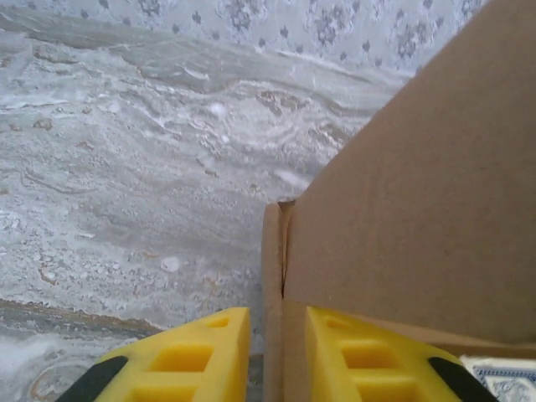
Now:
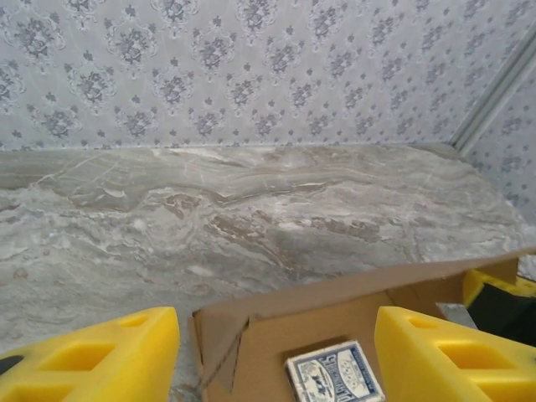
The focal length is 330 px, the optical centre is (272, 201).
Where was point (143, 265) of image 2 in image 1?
[210, 153]
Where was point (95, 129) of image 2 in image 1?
[191, 9]
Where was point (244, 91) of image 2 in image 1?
out of view
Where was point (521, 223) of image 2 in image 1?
out of view
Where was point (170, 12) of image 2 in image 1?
out of view
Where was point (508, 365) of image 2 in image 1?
on the gripper
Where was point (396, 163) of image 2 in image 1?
out of view
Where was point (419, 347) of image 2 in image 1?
on the gripper
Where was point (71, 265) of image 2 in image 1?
[111, 131]
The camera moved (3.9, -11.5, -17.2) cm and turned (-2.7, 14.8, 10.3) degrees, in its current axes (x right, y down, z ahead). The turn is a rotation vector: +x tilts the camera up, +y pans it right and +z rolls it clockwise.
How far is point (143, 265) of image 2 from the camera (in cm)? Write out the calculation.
Same point in image 1: (210, 153)
Lens distortion: small
Corrected for the turn = (210, 153) rotated by (2.7, -14.8, -10.3) degrees = (104, 153)
Parallax in y = 153 - 265 = -112 px
Pixels from centre = 153 - 201 = -48 px
Depth = (focal length * move down - pixels from centre * move ahead) / parallax = (330 * (-11.5) - (-48) * (-17.2)) / (-112) = (-3795 - 825.6) / (-112) = -4620.6 / (-112) = 41.3 cm
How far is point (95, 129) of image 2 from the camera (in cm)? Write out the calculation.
Same point in image 1: (191, 9)
Lens distortion: small
Corrected for the turn = (191, 9) rotated by (2.7, -14.8, -10.3) degrees = (46, -9)
Parallax in y = -9 - 129 = -138 px
Pixels from centre = -9 - 201 = -210 px
Depth = (focal length * move down - pixels from centre * move ahead) / parallax = (330 * (-11.5) - (-210) * (-17.2)) / (-138) = (-3795 - 3612) / (-138) = -7407 / (-138) = 53.7 cm
